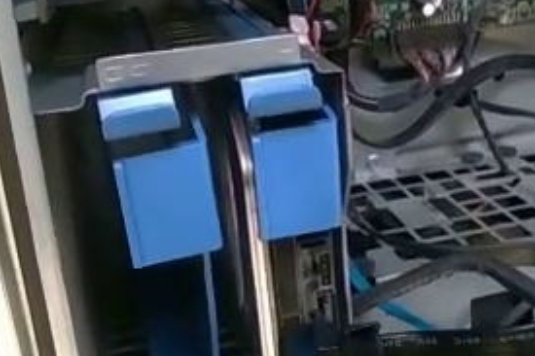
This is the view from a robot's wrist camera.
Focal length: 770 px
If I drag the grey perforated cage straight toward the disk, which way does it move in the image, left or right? left
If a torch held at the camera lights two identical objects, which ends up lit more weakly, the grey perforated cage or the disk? the grey perforated cage
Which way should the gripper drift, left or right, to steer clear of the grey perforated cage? left
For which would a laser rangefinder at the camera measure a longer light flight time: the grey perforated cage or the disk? the grey perforated cage
